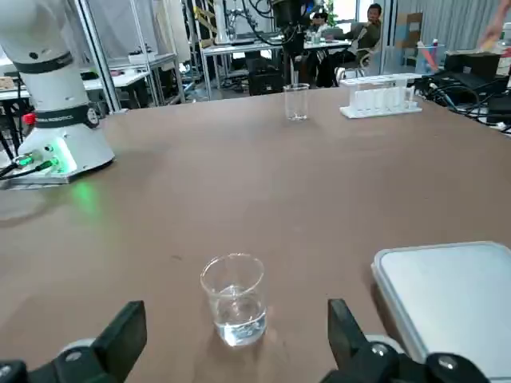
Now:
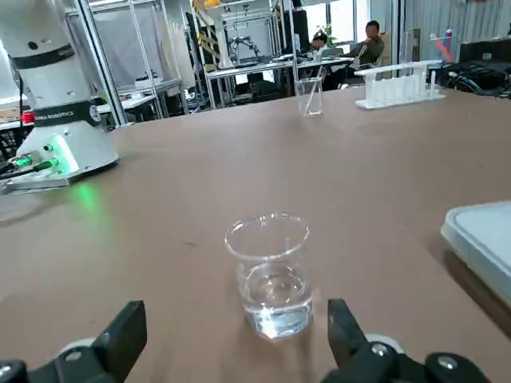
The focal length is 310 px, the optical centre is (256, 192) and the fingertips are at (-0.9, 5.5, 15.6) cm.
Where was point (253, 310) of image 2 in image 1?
[220, 325]
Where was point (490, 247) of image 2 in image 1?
[396, 288]
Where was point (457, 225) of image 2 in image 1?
[380, 264]
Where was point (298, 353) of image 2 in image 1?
[251, 359]
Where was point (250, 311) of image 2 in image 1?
[218, 325]
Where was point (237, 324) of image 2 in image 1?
[209, 334]
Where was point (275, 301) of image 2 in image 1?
[238, 317]
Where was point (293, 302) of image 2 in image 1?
[251, 319]
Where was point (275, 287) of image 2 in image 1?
[239, 306]
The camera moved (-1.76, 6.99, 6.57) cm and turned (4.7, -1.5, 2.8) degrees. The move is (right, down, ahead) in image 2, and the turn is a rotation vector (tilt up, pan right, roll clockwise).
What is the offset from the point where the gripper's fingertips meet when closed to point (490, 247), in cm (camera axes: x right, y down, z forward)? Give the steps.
Match in image 1: (396, 288)
Lens distortion: small
Corrected for the turn = (396, 288) rotated by (-4.7, 1.5, -2.8) degrees = (415, 311)
Disparity in x = 415 - 490 = -75 px
Pixels from centre = 415 - 256 = 159 px
Depth = (focal length × move right - pixels from centre × move ahead) / disparity = (310 × (-1.76) - 159 × 6.57) / (-75) = (-545.6 - 1044.63) / (-75) = -1590.23 / (-75) = 21.2 cm
Right of the camera ≈ 16.2 cm
Down from the camera ≈ 3.8 cm
From the fingertips = (right, down, depth) - fingertips = (16.2, 3.8, 21.2) - (-0.9, 5.5, 15.6) = (17.1, -1.7, 5.6) cm
Between the fingers? no
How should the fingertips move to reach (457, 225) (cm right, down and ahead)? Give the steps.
Match in image 1: (380, 264)
Lens distortion: small
Corrected for the turn = (380, 264) rotated by (-4.7, 1.5, -2.8) degrees = (397, 286)
Disparity in y = 286 - 225 = 61 px
Pixels from centre = 286 - 192 = 94 px
Depth = (focal length × move down - pixels from centre × move ahead) / disparity = (310 × 6.99 - 94 × 6.57) / 61 = (2166.9 - 617.58) / 61 = 1549.32 / 61 = 25.4 cm
Right of the camera ≈ 16.7 cm
Down from the camera ≈ 2.7 cm
From the fingertips = (right, down, depth) - fingertips = (16.7, 2.7, 25.4) - (-0.9, 5.5, 15.6) = (17.6, -2.8, 9.8) cm
Between the fingers? no
